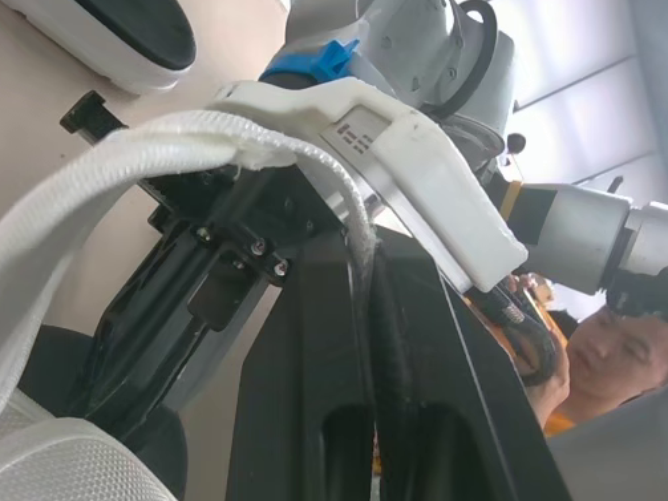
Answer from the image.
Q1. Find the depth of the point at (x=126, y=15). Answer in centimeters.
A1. 24.9

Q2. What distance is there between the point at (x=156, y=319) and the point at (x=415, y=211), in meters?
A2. 0.081

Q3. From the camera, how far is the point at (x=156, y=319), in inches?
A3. 5.8

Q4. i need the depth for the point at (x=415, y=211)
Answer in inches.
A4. 4.4

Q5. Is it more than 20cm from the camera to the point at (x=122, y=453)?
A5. No.

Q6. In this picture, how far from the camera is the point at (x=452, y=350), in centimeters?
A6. 6.3

